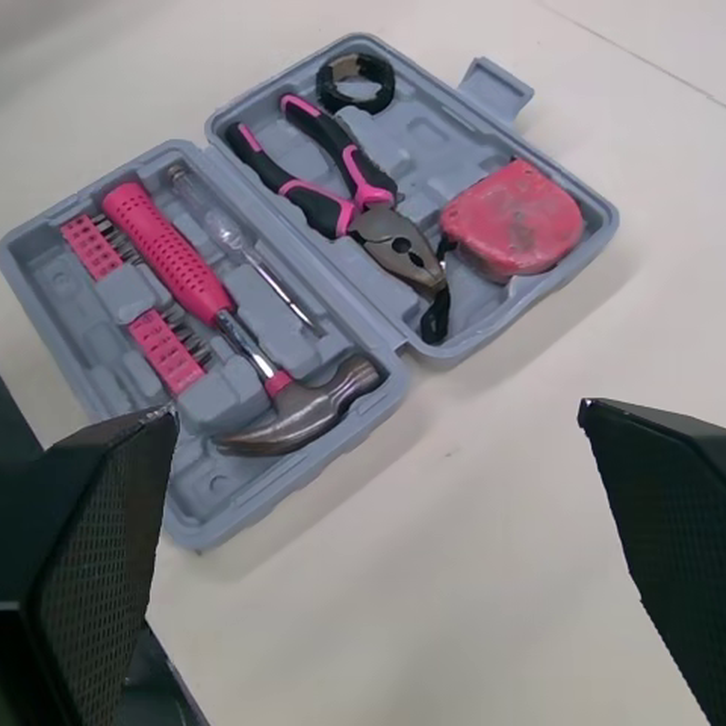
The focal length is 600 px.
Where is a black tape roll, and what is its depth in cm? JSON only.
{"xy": [347, 67], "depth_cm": 35.8}
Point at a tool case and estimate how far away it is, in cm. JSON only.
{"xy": [437, 139], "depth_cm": 33.0}
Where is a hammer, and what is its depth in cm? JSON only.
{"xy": [307, 409], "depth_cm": 25.3}
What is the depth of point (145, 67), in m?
0.401
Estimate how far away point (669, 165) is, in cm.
32.5
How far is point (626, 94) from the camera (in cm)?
35.3
